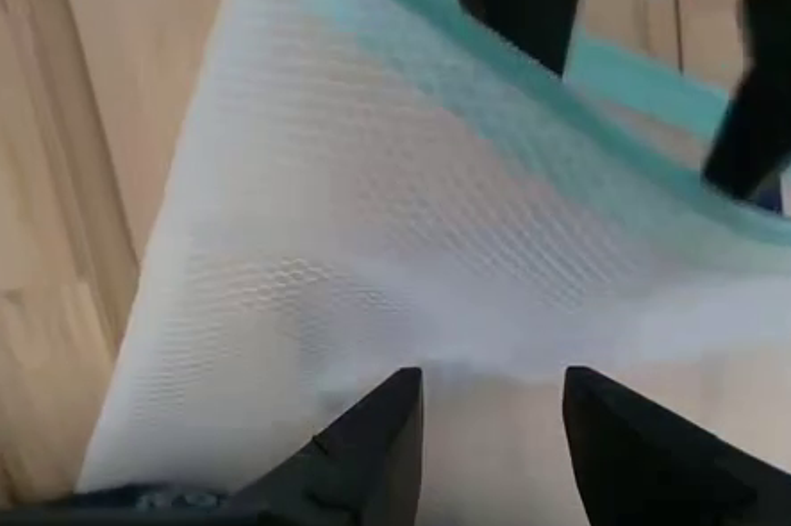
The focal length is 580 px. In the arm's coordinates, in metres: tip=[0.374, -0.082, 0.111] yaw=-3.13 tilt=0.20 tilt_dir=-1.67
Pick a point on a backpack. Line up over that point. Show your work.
Backpack: at (488, 391)
Where the gripper would land: (469, 303)
Offset right in the image: about 0.008 m
Offset up in the image: about -0.035 m
Image right, in the arm's axes = (cos(yaw), sin(yaw)) = (cos(-3.13), sin(-3.13)) = (-1.000, -0.012)
Image up, in the arm's axes = (-sin(yaw), cos(yaw)) = (0.012, -1.000)
Move = offset right * image right + offset up * image up = 0.008 * (-1.000, -0.012) + (-0.035) * (0.012, -1.000) = (-0.008, 0.035) m
Target = tip + move = (0.374, -0.082) + (-0.008, 0.035) = (0.366, -0.047) m
Distance to move = sqrt((-0.008)^2 + 0.035^2) = 0.036 m
Lined up before moving (within 0.02 m)? 0.036 >= 0.02, so no
